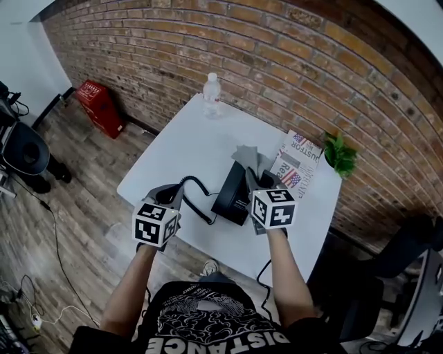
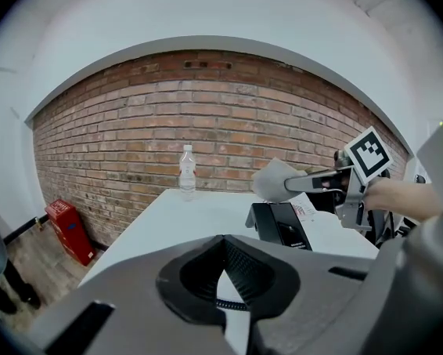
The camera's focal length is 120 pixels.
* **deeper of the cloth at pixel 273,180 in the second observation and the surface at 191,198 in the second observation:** the surface at 191,198 in the second observation
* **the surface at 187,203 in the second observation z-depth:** 46.6 centimetres
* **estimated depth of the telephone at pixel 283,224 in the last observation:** 25.0 centimetres
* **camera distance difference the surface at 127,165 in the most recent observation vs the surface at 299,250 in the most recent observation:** 49.0 centimetres
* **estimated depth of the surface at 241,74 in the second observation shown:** 45.1 centimetres
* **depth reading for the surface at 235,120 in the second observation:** 51.4 centimetres
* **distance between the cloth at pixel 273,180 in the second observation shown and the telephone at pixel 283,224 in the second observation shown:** 10.9 centimetres
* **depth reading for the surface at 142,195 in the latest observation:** 60.3 centimetres
